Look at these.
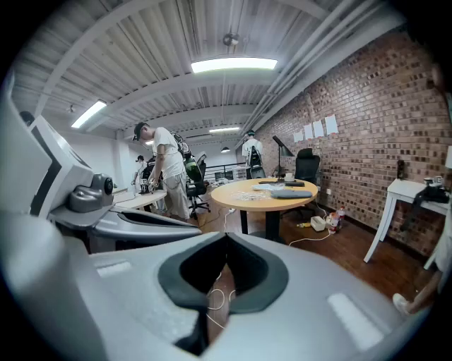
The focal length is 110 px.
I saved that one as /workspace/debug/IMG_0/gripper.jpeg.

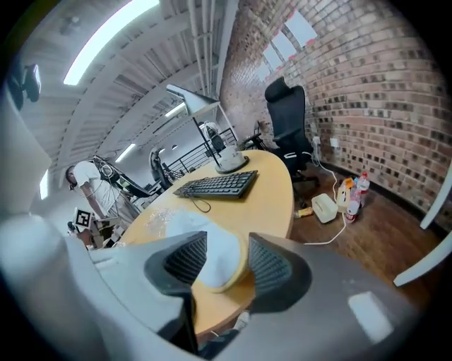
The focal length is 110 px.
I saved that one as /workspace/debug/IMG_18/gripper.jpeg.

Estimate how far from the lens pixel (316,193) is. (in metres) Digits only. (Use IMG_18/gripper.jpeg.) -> 0.94
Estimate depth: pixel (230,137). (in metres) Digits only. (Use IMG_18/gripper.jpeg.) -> 4.95
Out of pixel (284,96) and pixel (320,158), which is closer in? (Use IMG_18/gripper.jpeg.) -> pixel (284,96)
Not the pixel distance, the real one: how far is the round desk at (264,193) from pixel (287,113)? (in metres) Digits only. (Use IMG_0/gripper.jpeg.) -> 2.71
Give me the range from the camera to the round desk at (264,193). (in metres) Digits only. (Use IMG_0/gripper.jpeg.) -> 0.77
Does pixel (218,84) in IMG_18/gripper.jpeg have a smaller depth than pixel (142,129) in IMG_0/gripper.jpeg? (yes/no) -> no
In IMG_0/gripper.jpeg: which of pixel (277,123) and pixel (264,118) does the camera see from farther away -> pixel (264,118)
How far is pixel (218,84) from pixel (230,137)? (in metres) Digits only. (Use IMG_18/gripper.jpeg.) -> 2.41
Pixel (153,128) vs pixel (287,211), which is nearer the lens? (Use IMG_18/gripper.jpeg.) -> pixel (287,211)
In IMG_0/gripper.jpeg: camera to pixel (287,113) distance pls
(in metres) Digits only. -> 2.30
